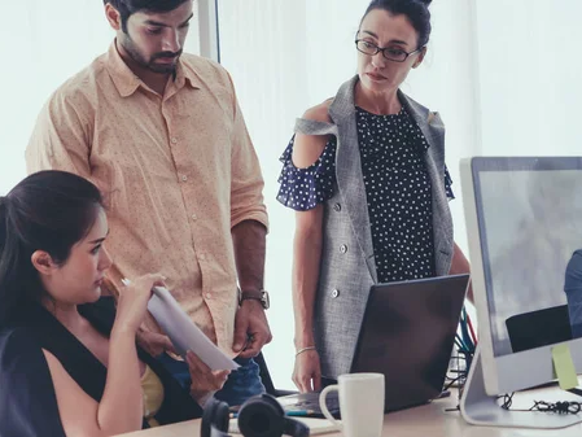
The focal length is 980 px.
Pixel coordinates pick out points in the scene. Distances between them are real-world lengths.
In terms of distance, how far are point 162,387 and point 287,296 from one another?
227 centimetres

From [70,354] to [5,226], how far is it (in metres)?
0.31

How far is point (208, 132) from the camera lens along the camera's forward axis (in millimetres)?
2375

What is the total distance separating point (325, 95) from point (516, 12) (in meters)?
0.92

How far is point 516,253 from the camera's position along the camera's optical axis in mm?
1600

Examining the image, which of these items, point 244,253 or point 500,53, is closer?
point 244,253

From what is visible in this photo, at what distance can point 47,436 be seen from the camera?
5.68 ft

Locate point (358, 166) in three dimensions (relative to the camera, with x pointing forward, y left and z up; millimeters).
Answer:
(2367, -163, 126)

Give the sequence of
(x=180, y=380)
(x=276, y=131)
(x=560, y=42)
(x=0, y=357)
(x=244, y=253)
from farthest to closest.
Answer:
(x=276, y=131), (x=560, y=42), (x=244, y=253), (x=180, y=380), (x=0, y=357)

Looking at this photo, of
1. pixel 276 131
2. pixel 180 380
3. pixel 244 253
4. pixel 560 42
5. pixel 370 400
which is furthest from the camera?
pixel 276 131

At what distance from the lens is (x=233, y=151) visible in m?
2.49

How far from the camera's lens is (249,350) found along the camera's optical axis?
2285mm

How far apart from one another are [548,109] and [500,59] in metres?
0.27

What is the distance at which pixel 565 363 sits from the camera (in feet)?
5.49

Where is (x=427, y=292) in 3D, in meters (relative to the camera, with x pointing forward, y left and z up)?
(1.77, -0.25, -0.13)

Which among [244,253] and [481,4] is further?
[481,4]

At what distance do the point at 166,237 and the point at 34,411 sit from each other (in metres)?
0.62

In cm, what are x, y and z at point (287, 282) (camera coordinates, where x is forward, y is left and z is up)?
(430, 2, -28)

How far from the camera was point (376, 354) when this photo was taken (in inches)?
68.4

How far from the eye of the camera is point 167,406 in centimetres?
201

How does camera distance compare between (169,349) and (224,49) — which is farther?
(224,49)

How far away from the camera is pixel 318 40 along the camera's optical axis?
416cm

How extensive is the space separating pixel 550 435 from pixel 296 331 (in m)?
0.99
